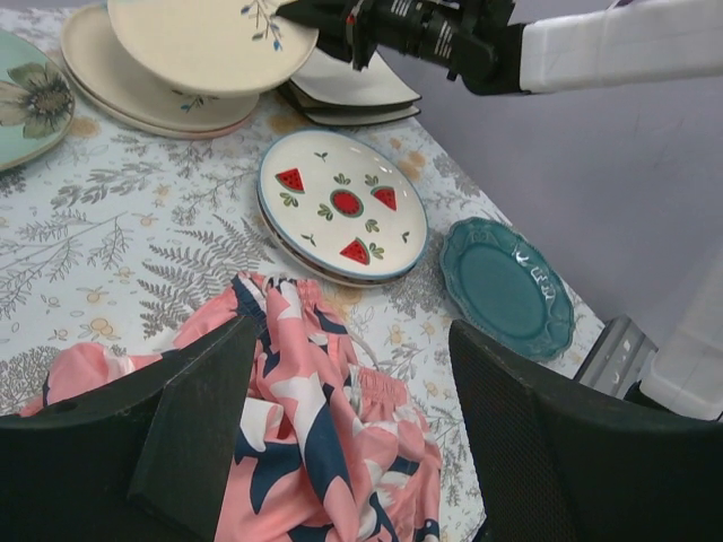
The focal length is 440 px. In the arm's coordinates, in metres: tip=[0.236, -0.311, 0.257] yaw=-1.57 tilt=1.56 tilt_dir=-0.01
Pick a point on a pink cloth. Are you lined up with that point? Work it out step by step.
Pink cloth: pixel (337, 462)
Spot straight below the gripper: (246, 439)
Error right in the picture ~ 0.054 m
Error up in the picture ~ -0.005 m
Picture right, in the arm's axes = (cos(yaw), sin(yaw)) = (cos(-1.57), sin(-1.57)) = (0.001, -1.000)
Picture up, in the arm's axes = (-sin(yaw), cos(yaw)) = (1.000, 0.001)
Move = error right * picture right + error up * picture up = 0.054 * (0.001, -1.000) + (-0.005) * (1.000, 0.001) = (-0.005, -0.054) m
Target = tip + move = (0.236, -0.311) + (-0.005, -0.054) = (0.231, -0.365) m
Length of the move = sqrt((-0.005)**2 + (-0.054)**2) = 0.054 m
Lined up (within 0.02 m)? 0.054 >= 0.02, so no
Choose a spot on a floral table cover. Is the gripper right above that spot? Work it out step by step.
Floral table cover: pixel (129, 226)
Spot straight below the gripper: (246, 439)
Error right in the picture ~ -0.112 m
Error up in the picture ~ 0.200 m
Picture right, in the arm's axes = (cos(yaw), sin(yaw)) = (cos(-1.57), sin(-1.57)) = (0.001, -1.000)
Picture up, in the arm's axes = (-sin(yaw), cos(yaw)) = (1.000, 0.001)
Move = error right * picture right + error up * picture up = -0.112 * (0.001, -1.000) + 0.200 * (1.000, 0.001) = (0.200, 0.112) m
Target = tip + move = (0.236, -0.311) + (0.200, 0.112) = (0.436, -0.199) m
Length of the move = sqrt(0.200**2 + 0.112**2) = 0.229 m
Lined up (within 0.02 m)? 0.229 >= 0.02, so no
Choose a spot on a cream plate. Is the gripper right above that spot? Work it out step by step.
Cream plate: pixel (217, 47)
Spot straight below the gripper: (246, 439)
Error right in the picture ~ -0.091 m
Error up in the picture ~ 0.376 m
Picture right, in the arm's axes = (cos(yaw), sin(yaw)) = (cos(-1.57), sin(-1.57)) = (0.001, -1.000)
Picture up, in the arm's axes = (-sin(yaw), cos(yaw)) = (1.000, 0.001)
Move = error right * picture right + error up * picture up = -0.091 * (0.001, -1.000) + 0.376 * (1.000, 0.001) = (0.376, 0.091) m
Target = tip + move = (0.236, -0.311) + (0.376, 0.091) = (0.612, -0.220) m
Length of the move = sqrt(0.376**2 + 0.091**2) = 0.387 m
Lined up (within 0.02 m)? 0.387 >= 0.02, so no
